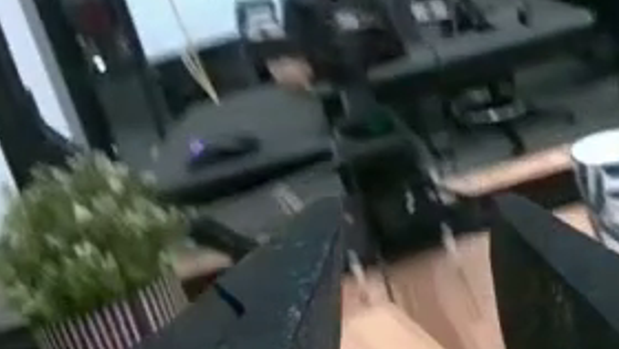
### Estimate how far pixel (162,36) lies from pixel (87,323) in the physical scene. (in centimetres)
Roughly 277.3 centimetres.

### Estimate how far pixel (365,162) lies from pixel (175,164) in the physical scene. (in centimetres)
Roughly 53.9 centimetres.

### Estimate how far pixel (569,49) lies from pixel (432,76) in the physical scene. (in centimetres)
Roughly 21.3 centimetres.

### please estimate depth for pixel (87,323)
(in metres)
Roughly 0.632 metres.

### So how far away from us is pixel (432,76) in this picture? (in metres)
Roughly 1.065 metres.

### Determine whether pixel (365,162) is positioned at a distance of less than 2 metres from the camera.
Yes.

